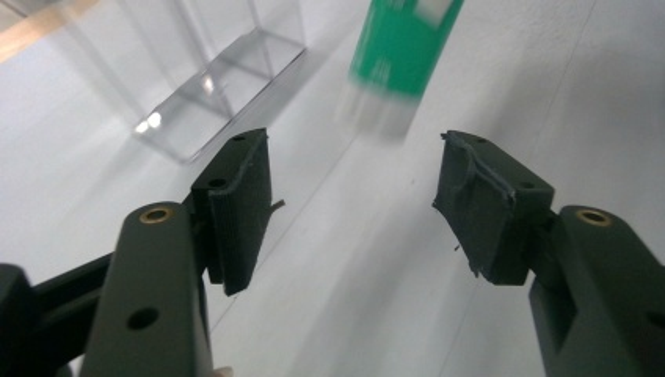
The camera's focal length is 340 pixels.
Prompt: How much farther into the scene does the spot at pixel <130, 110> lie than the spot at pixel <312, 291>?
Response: Roughly 0.075 metres.

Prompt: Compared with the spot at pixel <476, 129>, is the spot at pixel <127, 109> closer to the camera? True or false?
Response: False.

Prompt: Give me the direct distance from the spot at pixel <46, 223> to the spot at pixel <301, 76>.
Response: Roughly 0.179 metres.

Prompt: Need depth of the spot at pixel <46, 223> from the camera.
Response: Roughly 0.192 metres.

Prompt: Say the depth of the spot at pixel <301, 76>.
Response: Roughly 0.239 metres.

